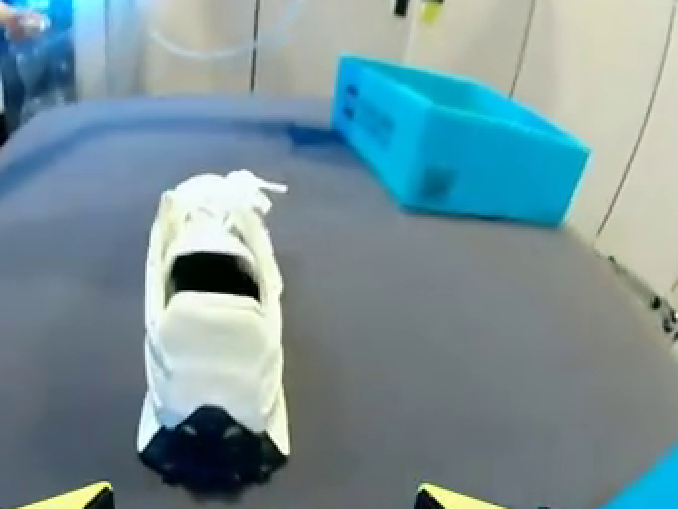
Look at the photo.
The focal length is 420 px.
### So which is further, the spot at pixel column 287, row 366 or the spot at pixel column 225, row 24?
spot at pixel column 225, row 24

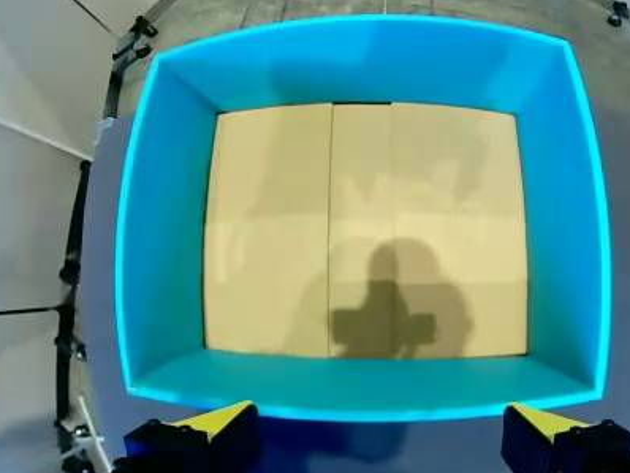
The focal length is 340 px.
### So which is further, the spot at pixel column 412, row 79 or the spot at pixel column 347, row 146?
spot at pixel column 347, row 146

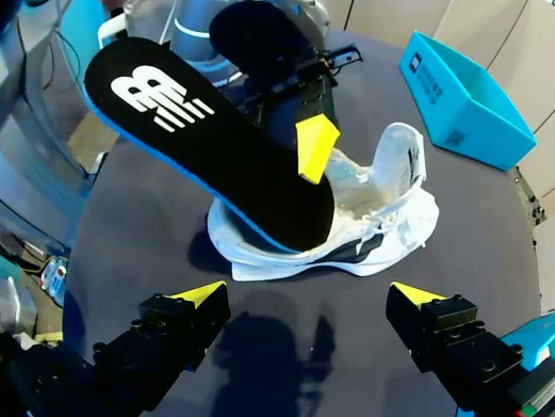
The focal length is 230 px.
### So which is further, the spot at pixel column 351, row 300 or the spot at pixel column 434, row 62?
spot at pixel column 434, row 62

